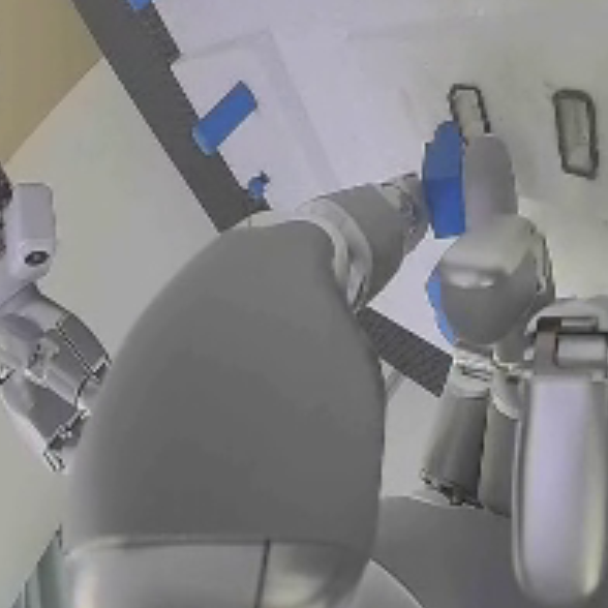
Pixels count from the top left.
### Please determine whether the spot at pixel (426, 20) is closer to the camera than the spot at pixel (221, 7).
yes

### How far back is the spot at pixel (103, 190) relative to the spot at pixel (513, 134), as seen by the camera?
131.3 centimeters

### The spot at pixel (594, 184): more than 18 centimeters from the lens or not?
no

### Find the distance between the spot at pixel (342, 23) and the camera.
14.6 centimeters

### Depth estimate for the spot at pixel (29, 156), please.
123.0 centimeters

